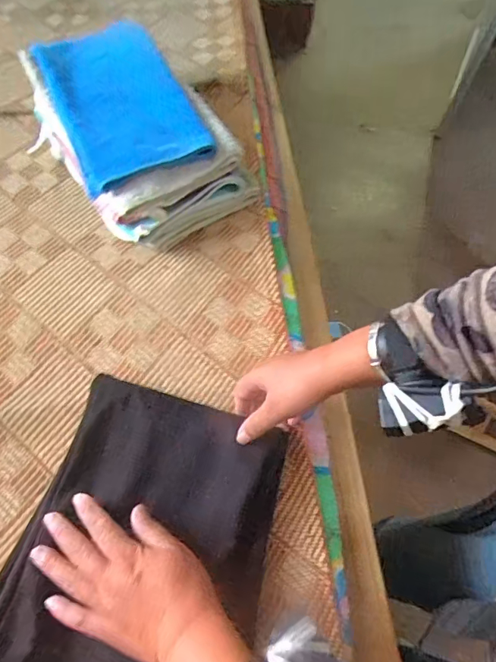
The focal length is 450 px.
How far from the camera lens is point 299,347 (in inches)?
21.10

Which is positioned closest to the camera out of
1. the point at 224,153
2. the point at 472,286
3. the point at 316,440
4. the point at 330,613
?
the point at 472,286

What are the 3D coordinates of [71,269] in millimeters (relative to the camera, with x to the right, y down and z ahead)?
(-225, -78, 576)

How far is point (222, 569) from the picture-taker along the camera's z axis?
0.422m

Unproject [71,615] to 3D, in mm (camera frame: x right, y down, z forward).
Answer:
(-146, 236, 374)

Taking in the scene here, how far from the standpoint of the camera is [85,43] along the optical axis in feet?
2.066

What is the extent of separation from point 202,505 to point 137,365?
174 millimetres

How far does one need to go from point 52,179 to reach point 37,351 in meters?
0.274

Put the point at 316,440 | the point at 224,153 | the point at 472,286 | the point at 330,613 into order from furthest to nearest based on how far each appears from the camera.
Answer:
the point at 224,153
the point at 316,440
the point at 330,613
the point at 472,286

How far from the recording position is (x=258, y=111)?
0.751m

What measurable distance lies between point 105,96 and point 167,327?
0.318 m

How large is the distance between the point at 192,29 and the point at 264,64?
0.146 meters

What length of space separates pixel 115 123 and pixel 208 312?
26.7 centimetres

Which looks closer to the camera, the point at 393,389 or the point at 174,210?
the point at 393,389

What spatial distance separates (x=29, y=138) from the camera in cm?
69.6

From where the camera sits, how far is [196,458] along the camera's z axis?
0.464 m

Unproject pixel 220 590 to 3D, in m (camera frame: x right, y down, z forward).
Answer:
(-0.025, 0.237, 0.412)

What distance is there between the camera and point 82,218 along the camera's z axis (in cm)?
62.1

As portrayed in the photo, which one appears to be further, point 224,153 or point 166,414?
point 224,153

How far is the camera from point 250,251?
0.588 m

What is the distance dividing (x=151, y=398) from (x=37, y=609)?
203 mm

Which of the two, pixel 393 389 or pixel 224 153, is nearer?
pixel 393 389

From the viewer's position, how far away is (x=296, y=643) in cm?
30.7
